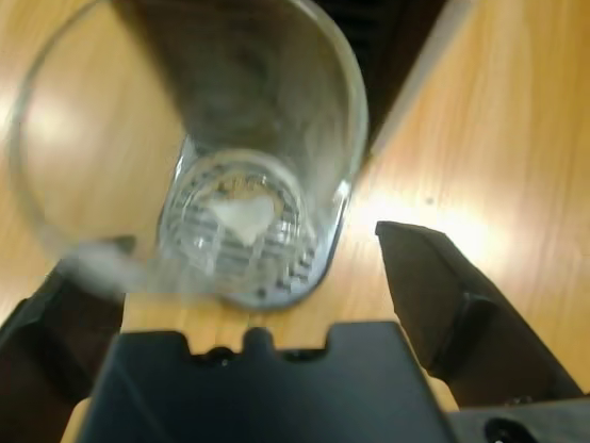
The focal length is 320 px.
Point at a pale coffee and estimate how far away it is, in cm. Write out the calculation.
Pixel: (241, 212)
Endpoints: (221, 223), (273, 217)
Apparent size = √((273 - 221)² + (223 - 217)²) = 52 px
Physical size ≈ 2.4 cm
Depth = focal length · physical size / apparent size = 320 · 2.4 / 52 = 14.8 cm
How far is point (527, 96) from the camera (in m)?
0.17
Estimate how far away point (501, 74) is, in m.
0.17
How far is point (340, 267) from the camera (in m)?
0.16
